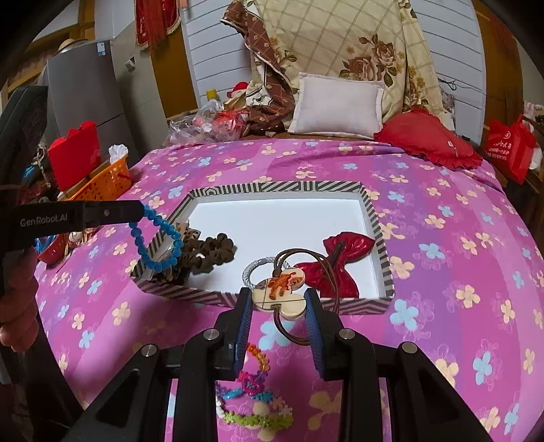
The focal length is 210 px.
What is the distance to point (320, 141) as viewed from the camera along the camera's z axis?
0.607m

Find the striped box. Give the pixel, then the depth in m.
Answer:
(372, 215), 0.278 m

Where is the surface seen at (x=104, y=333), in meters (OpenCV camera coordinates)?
(-0.253, 0.138, 0.213)

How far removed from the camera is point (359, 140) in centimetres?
73.4

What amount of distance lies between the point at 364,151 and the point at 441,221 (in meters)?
0.306

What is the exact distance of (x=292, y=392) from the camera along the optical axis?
0.158 metres

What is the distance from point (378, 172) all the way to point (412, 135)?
12.00 inches

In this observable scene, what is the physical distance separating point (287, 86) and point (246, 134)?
32.5cm

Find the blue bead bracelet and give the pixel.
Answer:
(157, 238)

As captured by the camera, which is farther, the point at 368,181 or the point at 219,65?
the point at 219,65

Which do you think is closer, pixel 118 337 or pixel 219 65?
pixel 118 337

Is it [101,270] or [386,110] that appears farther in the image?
[386,110]

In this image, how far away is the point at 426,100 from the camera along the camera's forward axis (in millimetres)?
592

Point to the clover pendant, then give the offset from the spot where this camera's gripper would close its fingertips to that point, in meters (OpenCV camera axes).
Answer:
(279,289), offset (0.002, -0.008, -0.007)

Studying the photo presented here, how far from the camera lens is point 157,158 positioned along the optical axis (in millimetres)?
744

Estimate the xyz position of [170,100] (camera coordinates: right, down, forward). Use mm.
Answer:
(-742, -1014, 1117)

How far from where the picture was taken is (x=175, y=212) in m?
0.350

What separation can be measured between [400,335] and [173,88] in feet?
5.474

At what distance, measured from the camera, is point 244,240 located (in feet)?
1.041

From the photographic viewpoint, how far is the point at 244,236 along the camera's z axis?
32.3 cm
